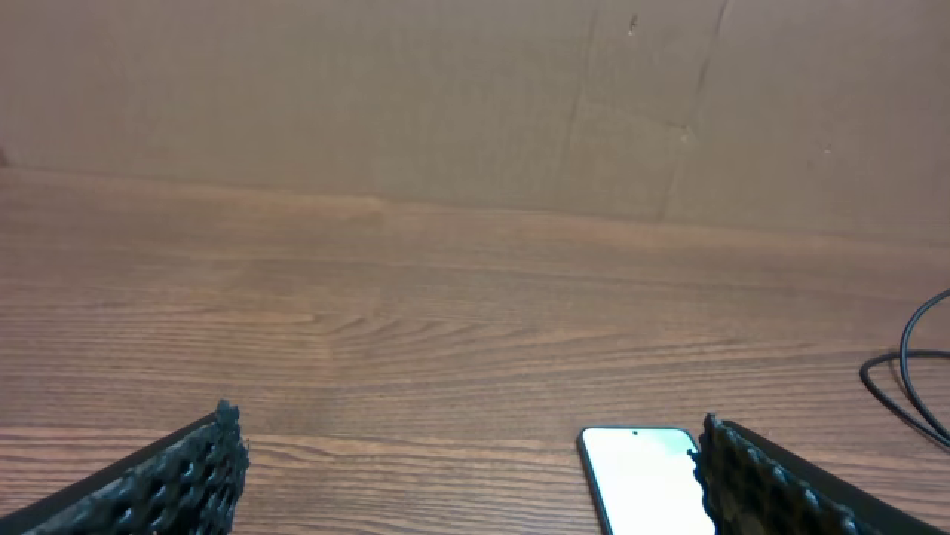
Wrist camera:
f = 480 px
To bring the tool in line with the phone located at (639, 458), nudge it right.
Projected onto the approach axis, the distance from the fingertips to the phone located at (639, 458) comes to 0.15 meters.
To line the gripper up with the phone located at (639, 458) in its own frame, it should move 0.10 meters to the right and 0.17 meters down.
